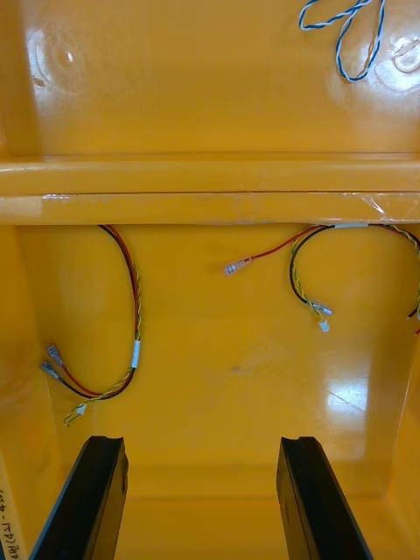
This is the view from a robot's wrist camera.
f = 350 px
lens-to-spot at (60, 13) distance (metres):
0.199
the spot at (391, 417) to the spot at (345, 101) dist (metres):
0.257
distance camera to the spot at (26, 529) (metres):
0.253
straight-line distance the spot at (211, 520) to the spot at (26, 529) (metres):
0.154
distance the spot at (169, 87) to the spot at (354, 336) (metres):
0.223
